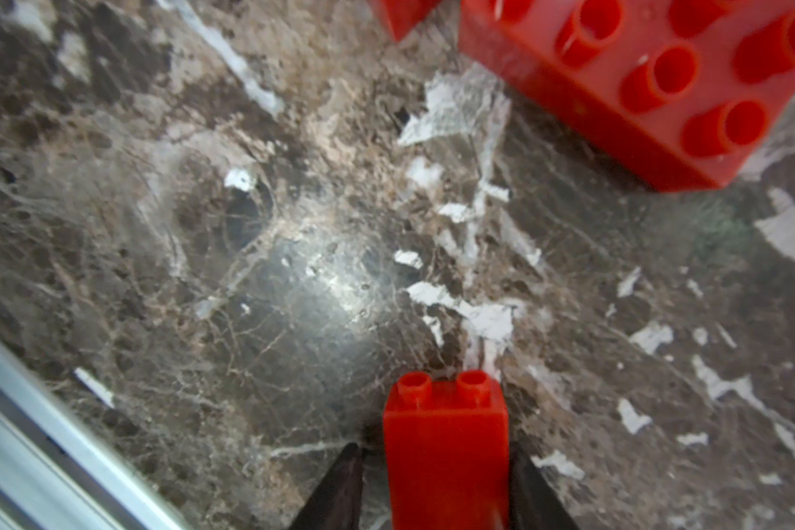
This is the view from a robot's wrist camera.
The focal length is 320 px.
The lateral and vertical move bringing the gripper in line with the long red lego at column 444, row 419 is 0.1 inches right and 0.9 inches up.
